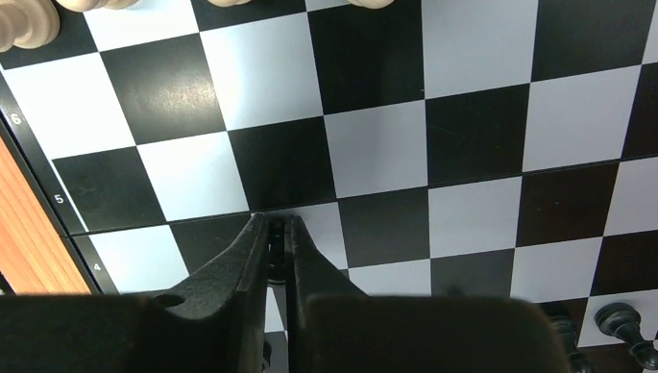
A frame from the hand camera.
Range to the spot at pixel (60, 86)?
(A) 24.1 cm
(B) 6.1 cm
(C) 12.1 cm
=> (C) 12.1 cm
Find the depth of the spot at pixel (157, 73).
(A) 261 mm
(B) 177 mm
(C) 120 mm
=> (C) 120 mm
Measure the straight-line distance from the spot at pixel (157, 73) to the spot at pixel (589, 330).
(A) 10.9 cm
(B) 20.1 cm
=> (B) 20.1 cm
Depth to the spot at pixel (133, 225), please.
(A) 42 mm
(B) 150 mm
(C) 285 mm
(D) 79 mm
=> (B) 150 mm
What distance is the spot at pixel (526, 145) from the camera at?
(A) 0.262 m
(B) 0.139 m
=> (B) 0.139 m
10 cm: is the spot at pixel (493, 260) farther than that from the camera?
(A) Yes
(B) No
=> (A) Yes
